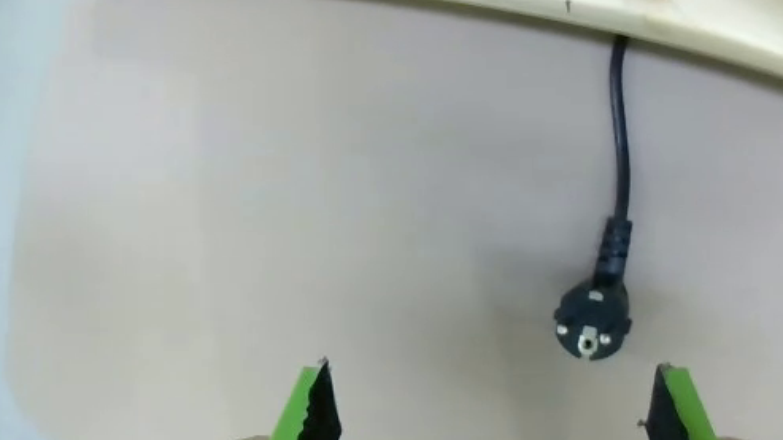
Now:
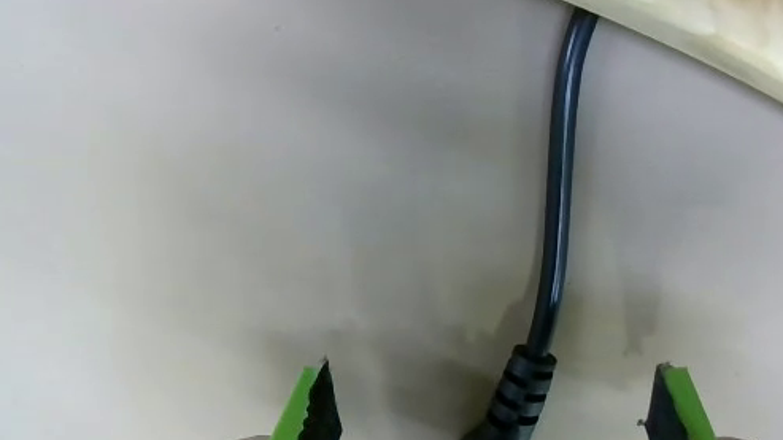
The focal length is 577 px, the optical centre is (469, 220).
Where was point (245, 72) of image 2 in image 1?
[454, 94]
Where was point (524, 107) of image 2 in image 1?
[597, 96]
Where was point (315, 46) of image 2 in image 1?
[490, 79]
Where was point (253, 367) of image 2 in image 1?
[457, 263]
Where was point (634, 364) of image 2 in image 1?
[681, 232]
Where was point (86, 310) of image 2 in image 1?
[343, 245]
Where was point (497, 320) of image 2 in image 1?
[598, 211]
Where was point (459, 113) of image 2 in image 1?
[566, 103]
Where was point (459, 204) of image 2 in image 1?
[571, 148]
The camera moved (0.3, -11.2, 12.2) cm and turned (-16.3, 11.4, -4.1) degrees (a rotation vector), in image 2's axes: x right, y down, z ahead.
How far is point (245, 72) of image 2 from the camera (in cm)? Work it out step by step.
In image 1: (454, 94)
Lens distortion: too large to triangulate
Depth by eye ≈ 14.5 cm
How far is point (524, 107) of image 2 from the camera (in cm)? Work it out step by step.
In image 1: (597, 96)
Lens distortion: small
Corrected for the turn = (597, 96) rotated by (16.3, -11.4, 4.1) degrees = (502, -80)
Shift in y = -80 − 107 = -187 px
Pixels from centre = -80 − 220 = -300 px
Depth = (focal length × move down − pixels from centre × move ahead) ÷ shift = (577 × (-11.2) − (-300) × 12.2) ÷ (-187) = (-6462.4 − (-3660)) ÷ (-187) = -2802.4 ÷ (-187) = 15.0 cm
